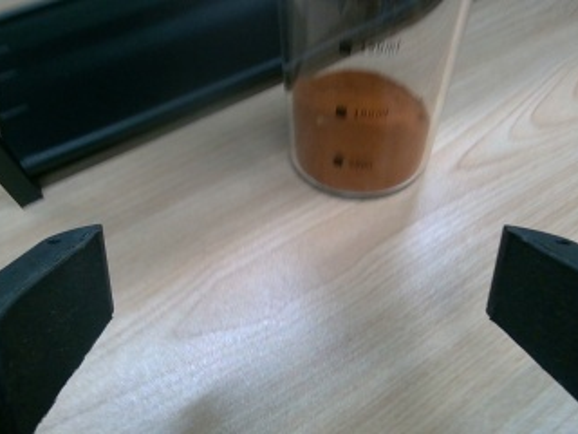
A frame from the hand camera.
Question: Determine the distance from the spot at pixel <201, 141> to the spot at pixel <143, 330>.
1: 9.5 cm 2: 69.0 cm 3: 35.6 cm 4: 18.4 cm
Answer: 1: 9.5 cm

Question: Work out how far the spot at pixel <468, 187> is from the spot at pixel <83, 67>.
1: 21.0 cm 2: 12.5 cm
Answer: 1: 21.0 cm

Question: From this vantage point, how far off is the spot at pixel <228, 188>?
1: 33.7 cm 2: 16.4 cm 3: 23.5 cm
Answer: 2: 16.4 cm

